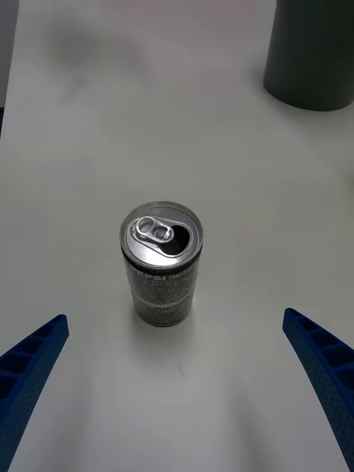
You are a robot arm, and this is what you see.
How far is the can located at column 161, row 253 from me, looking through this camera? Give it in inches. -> 6.6 in
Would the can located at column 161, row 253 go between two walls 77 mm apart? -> yes
